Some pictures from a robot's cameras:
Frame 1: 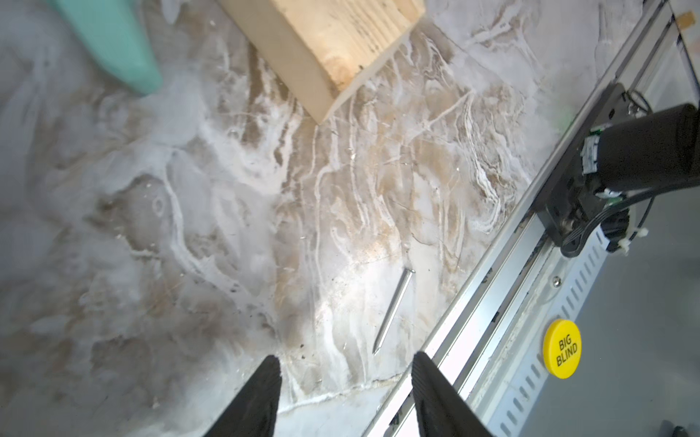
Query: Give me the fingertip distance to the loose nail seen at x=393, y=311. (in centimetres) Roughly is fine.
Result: 8 centimetres from the fingertips.
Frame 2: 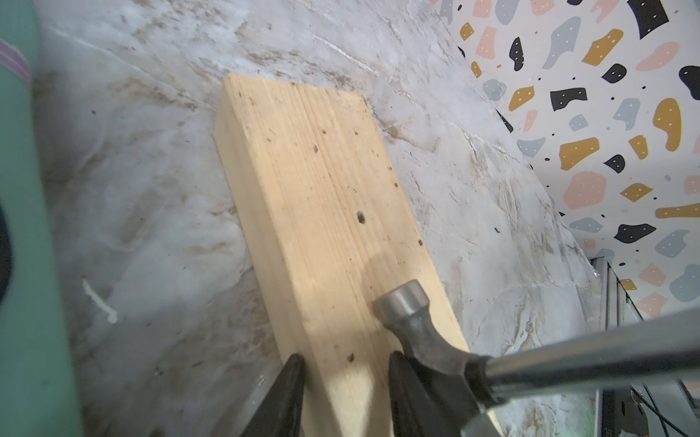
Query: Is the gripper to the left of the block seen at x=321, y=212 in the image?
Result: no
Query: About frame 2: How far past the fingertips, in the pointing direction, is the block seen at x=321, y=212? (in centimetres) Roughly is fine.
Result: Looks like 3 centimetres.
